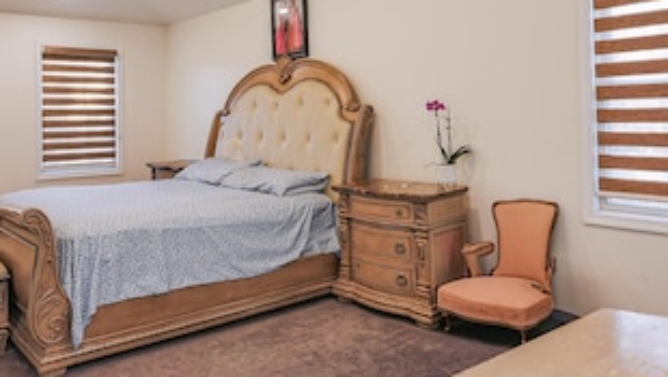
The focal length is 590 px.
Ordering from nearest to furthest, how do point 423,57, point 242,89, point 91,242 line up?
point 91,242, point 423,57, point 242,89

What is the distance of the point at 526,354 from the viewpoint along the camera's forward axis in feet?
3.59

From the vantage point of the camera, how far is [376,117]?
4563 millimetres

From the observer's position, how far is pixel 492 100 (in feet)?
12.6

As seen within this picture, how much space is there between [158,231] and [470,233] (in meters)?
2.05

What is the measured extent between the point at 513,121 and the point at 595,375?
9.68 feet

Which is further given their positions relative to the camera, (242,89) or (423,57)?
(242,89)

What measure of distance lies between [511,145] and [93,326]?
8.85 ft

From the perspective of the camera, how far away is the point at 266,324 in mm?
3836

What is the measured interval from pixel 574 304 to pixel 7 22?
565cm

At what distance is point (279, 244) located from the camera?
4013 mm

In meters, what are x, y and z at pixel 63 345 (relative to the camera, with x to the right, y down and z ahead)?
(-1.43, 0.81, 3.07)

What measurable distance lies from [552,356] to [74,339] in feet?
8.83

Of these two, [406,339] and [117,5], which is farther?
[117,5]

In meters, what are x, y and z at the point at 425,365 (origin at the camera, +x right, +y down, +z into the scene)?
(0.46, 0.90, 3.27)

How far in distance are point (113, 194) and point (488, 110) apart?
271cm

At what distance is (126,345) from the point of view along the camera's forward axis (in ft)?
10.9

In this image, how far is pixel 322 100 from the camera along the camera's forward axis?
4751 mm

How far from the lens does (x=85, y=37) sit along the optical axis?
6.17 m

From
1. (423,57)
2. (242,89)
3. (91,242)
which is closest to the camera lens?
(91,242)

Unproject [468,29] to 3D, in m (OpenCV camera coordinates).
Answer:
(0.88, -1.07, 3.89)

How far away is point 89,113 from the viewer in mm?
6344
